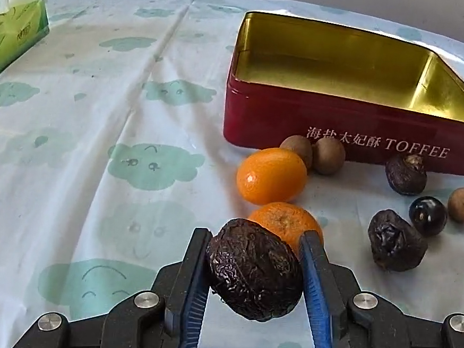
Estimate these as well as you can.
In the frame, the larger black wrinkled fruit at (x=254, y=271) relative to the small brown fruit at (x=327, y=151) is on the left.
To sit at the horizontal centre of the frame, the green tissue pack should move right.
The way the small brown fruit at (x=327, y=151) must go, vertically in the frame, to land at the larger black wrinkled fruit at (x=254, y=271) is down.
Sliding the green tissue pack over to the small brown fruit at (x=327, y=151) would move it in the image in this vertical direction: down.
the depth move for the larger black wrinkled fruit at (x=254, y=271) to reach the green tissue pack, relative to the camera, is farther
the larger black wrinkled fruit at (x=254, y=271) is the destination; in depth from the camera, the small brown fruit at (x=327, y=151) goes closer
